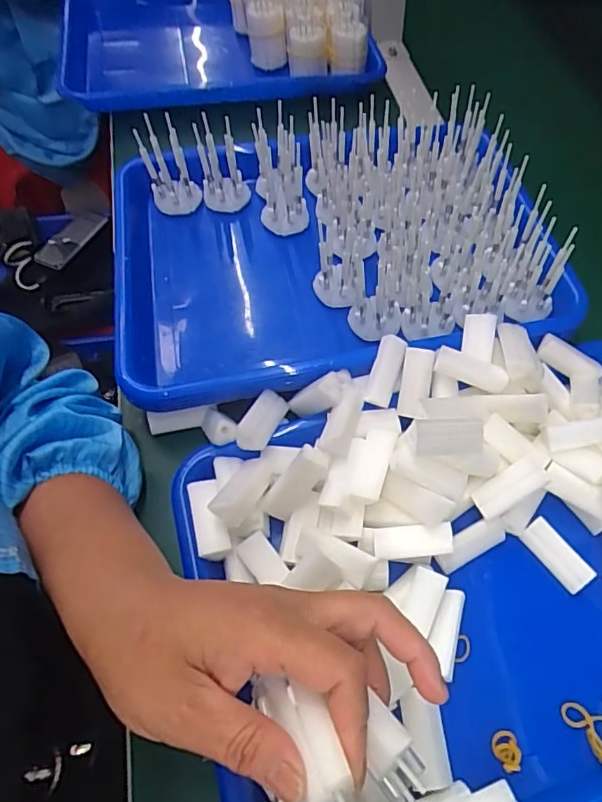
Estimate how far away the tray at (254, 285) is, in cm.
41.8
